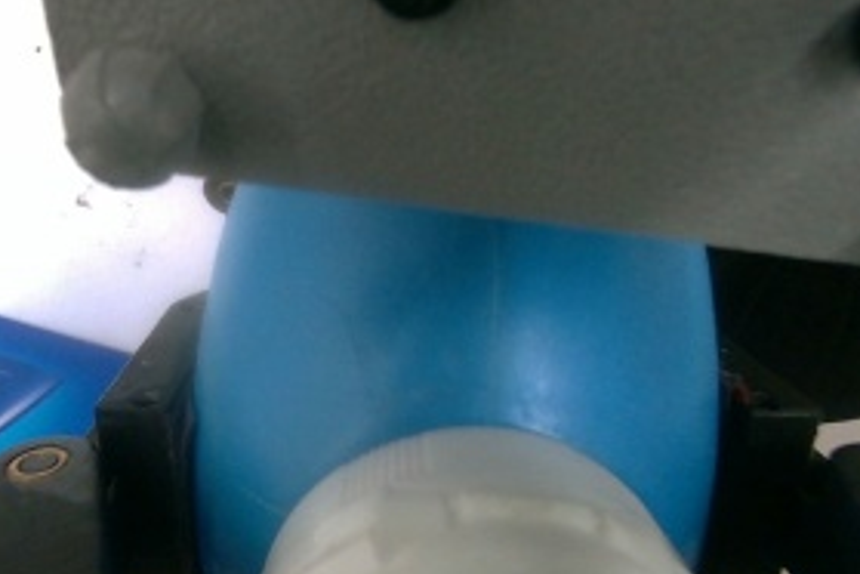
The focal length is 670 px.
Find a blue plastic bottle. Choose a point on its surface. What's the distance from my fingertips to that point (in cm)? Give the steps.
Where the fingertips would meet: at (409, 335), depth ~ 11.4 cm
Blue plastic bottle: at (408, 322), depth ~ 6.5 cm
Ahead = object depth - fingertip depth = 6.5 - 11.4 = -4.9 cm
Right of the fingertips ~ -0.4 cm
Down from the fingertips ~ -0.4 cm
Distance = sqrt(ahead**2 + right**2 + down**2) = sqrt((-4.9)**2 + (-0.4)**2 + (-0.4)**2) = 4.9 cm
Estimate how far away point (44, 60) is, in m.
0.329
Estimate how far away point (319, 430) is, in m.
0.067
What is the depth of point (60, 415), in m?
0.296
